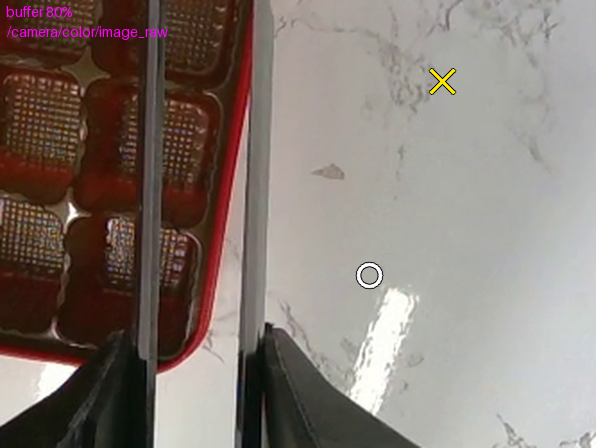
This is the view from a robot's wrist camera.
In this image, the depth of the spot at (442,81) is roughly 26.6 centimeters.
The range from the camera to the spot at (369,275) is 27.7 centimeters.
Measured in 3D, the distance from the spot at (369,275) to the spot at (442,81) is 7.6 centimeters.
